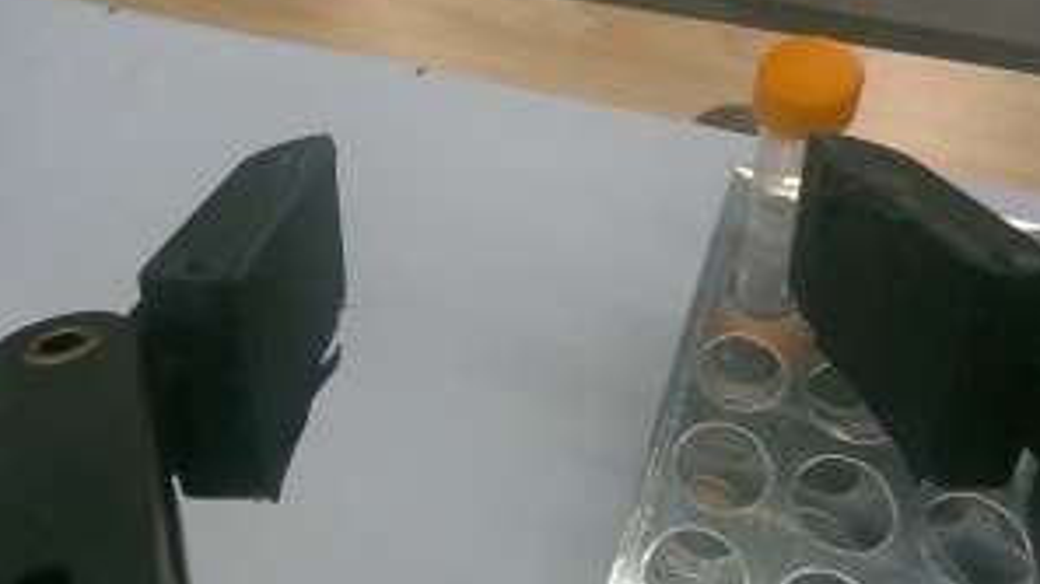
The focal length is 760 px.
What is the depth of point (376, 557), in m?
0.219
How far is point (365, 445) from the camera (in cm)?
24.2
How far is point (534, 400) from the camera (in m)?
0.248
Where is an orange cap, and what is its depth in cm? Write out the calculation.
Position in the image: (810, 75)
Opposite edges: (756, 74), (854, 99)
Size in the image = sqrt((854 - 756)^2 + (99 - 74)^2) = 101 px
Physical size: about 1.9 cm
Distance = focal length * physical size / size in the image = 760 * 1.9 / 101 = 14.3 cm
